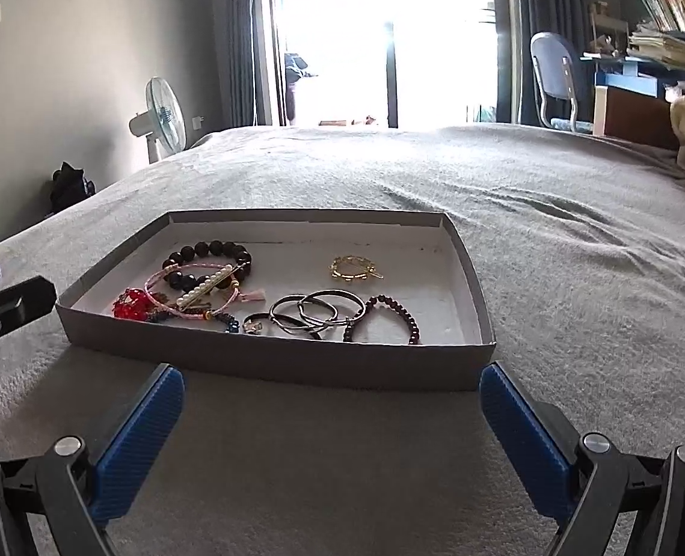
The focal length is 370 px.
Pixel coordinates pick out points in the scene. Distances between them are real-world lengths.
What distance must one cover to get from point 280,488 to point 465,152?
739 mm

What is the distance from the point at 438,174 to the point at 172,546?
1.949 feet

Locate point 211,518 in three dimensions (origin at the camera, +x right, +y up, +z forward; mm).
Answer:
(-56, -106, 130)

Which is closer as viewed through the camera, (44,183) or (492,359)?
(492,359)

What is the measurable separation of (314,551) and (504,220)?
39.2 cm

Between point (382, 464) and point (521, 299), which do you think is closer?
point (382, 464)

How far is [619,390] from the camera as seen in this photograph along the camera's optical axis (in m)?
0.176

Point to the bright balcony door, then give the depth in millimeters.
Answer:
[381, 23], 2210 millimeters

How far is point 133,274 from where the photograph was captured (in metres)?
0.309

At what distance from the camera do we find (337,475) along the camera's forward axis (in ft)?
0.506

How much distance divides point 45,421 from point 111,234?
0.316m

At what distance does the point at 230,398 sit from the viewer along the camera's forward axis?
195 mm

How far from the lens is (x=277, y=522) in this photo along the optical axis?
132 millimetres

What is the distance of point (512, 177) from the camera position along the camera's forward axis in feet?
1.850

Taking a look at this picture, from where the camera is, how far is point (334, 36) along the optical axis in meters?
2.430

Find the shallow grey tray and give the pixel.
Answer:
(273, 353)

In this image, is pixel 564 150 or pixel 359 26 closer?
pixel 564 150

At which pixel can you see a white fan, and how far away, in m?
(162, 116), 1.517 m

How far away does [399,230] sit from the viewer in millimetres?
350

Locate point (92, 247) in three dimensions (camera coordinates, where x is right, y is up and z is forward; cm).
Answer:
(-30.3, 3.5, 37.6)

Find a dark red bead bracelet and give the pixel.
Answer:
(384, 320)
